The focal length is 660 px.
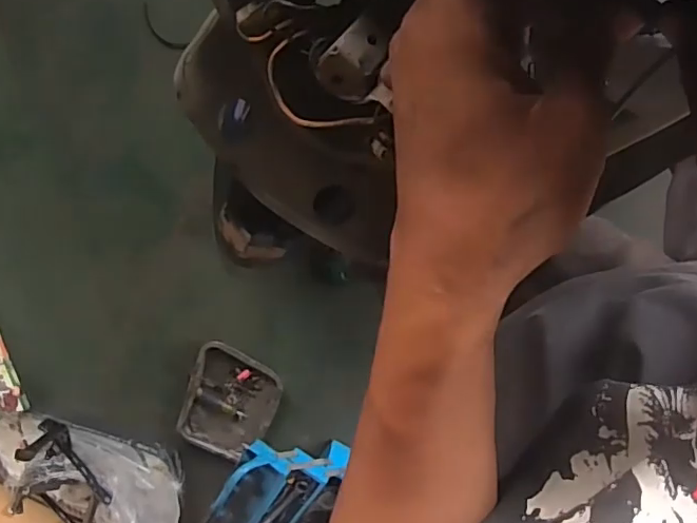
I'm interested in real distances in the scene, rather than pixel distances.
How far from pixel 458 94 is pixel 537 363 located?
268 millimetres

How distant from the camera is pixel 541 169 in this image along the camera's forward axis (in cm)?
19.6

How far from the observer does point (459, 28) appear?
0.622ft

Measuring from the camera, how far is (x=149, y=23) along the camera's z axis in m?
1.17

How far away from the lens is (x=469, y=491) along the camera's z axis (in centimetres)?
29.0

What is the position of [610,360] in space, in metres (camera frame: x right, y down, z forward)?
(0.159, 0.062, 0.375)

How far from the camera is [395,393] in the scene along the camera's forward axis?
9.84 inches

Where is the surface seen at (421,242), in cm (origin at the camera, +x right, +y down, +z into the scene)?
(2.4, -0.6, 22.0)

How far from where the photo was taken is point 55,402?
151.5 cm

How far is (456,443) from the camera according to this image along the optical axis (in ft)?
0.88

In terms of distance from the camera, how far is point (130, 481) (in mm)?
1372

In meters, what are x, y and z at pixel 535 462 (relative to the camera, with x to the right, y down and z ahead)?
(0.101, 0.112, 0.340)

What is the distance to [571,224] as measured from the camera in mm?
206
